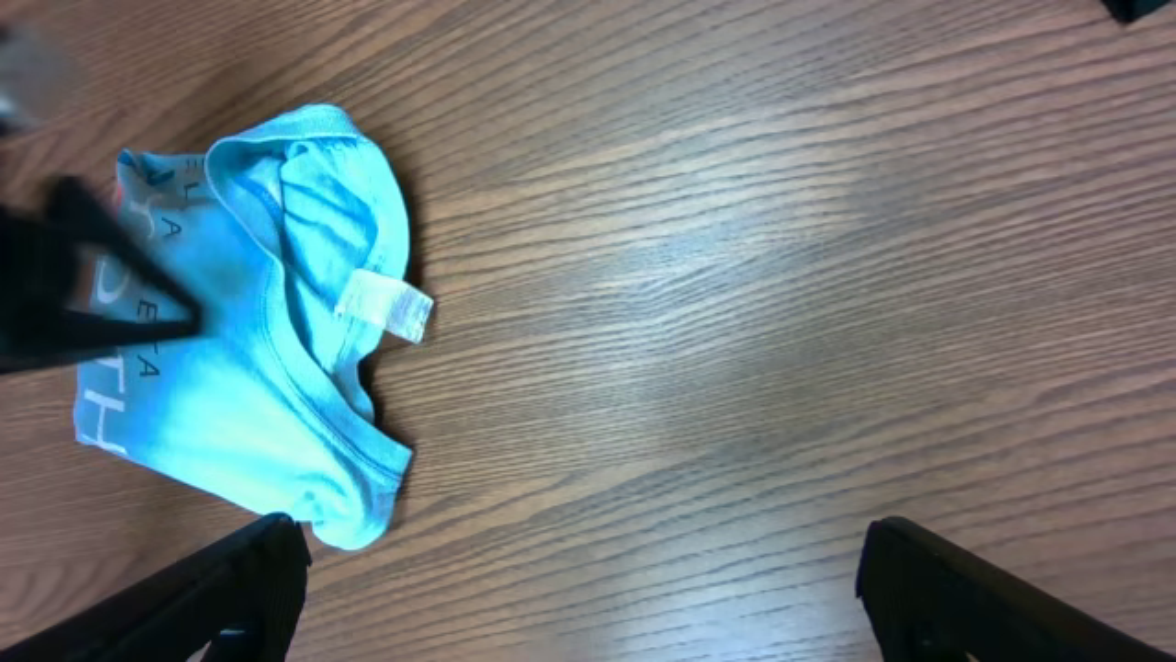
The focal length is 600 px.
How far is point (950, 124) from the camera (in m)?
0.279
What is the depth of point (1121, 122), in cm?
26.4
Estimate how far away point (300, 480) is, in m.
0.315
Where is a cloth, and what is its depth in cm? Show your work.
Pixel: (234, 407)
Opposite edges: (228, 499), (300, 108)
Size in pixels = √((300 - 228)² + (499 - 108)²) = 398 px
Real size ≈ 21.1 cm
Depth = focal length × real size / size in pixels = 600 × 21.1 / 398 = 31.8 cm
